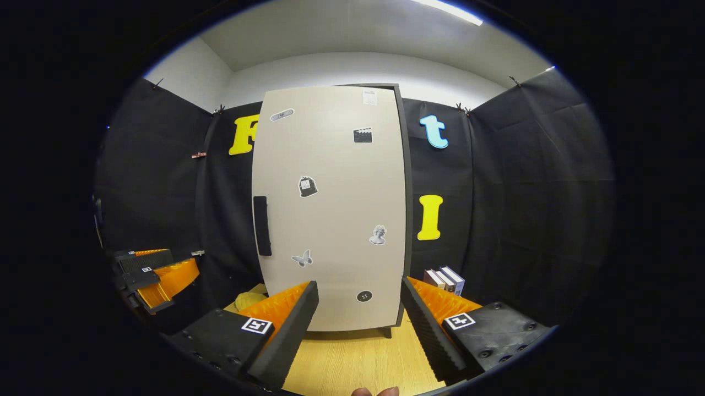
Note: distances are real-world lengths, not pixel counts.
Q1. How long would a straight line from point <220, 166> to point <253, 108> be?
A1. 41.4 centimeters

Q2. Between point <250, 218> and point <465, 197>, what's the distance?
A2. 113.5 centimeters

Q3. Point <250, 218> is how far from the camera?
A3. 79.0 centimeters

